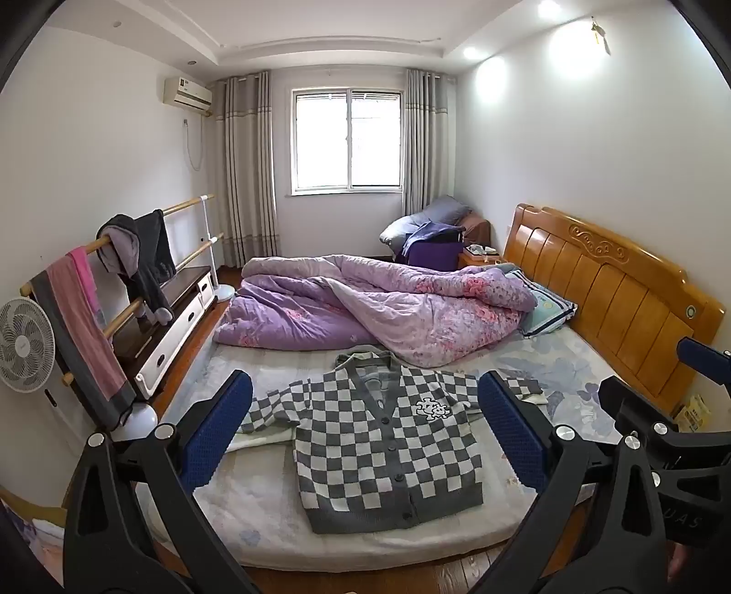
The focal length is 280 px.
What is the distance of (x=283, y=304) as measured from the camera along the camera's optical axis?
142.1 centimetres

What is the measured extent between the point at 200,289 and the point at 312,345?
1.621 metres

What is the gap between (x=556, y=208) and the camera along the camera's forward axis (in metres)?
1.573

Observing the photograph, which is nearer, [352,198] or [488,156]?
[488,156]

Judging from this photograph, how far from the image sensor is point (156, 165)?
5.954 ft

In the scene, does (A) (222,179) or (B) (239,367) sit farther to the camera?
(A) (222,179)

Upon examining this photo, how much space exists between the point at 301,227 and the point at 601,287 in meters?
3.230

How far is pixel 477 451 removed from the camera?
0.700 meters

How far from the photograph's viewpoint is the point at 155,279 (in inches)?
57.82

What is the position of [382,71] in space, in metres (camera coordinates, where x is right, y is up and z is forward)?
(0.204, 2.736, 2.642)

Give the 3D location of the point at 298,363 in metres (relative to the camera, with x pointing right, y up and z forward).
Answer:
(-0.285, -0.294, 1.131)

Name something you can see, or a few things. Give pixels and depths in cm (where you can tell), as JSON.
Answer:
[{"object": "grey-and-white checkered cardigan", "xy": [384, 438], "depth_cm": 77.8}, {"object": "low cabinet", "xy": [169, 328], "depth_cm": 163.9}, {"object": "bed", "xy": [255, 507], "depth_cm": 55.3}, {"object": "fan", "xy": [23, 347]}, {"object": "crumpled purple floral quilt", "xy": [365, 311], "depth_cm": 127.3}, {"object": "pillow", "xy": [546, 311], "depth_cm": 133.5}]

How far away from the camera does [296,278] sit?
1645mm

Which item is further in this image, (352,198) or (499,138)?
(352,198)

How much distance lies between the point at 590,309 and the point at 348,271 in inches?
57.77

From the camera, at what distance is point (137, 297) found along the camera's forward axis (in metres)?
1.365

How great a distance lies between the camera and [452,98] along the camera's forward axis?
9.254 ft

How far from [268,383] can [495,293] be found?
3.552 ft
